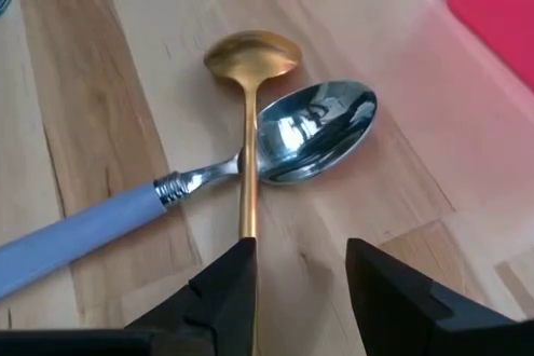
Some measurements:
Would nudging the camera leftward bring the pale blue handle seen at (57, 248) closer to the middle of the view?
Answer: Yes
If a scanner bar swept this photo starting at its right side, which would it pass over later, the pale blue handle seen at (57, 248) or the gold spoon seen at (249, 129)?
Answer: The pale blue handle
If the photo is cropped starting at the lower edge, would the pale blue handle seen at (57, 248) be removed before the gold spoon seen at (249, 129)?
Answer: Yes
